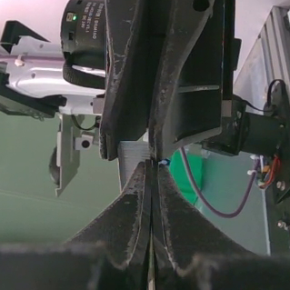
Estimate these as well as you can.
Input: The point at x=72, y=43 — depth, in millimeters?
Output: 294 mm
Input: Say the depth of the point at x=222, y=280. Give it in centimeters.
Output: 3.2 cm
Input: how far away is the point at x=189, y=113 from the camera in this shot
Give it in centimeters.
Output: 18.6 cm
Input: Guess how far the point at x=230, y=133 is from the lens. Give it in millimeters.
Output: 570 mm
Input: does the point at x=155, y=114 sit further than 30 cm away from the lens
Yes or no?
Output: no
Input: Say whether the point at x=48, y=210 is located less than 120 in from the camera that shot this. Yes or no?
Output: yes
